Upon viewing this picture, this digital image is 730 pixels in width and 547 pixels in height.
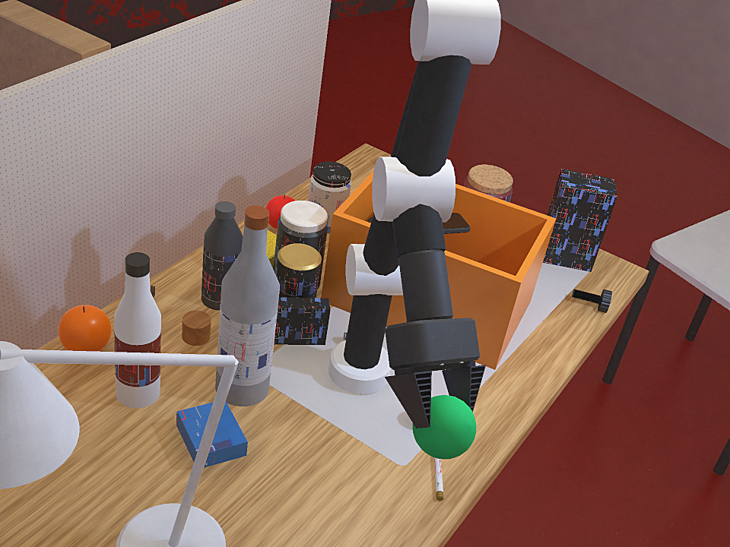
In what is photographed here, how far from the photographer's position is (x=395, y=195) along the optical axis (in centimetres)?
100.3

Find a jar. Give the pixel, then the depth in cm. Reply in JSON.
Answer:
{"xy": [330, 187], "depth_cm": 164.8}

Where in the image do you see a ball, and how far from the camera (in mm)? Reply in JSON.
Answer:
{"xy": [447, 428], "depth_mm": 977}

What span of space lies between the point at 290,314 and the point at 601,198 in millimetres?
584

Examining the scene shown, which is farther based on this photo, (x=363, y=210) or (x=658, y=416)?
(x=658, y=416)

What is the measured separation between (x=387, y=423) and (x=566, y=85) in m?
3.174

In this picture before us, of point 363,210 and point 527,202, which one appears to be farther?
point 527,202

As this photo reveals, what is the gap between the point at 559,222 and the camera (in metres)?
1.675

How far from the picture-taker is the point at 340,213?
57.36 inches

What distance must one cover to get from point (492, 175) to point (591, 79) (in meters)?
2.827

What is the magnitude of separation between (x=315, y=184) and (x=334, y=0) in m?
2.954

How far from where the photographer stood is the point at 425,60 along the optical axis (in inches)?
38.44

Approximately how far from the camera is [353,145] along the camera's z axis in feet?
11.628

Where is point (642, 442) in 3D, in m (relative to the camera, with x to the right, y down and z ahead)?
(0.720, 0.440, 2.506)

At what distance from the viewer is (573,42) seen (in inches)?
174.74

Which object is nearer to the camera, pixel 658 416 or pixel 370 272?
pixel 370 272

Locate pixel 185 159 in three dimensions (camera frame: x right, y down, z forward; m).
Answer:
(-0.318, -0.202, 1.713)

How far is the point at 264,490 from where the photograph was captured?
4.040ft

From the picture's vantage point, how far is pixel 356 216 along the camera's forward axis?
1.530m
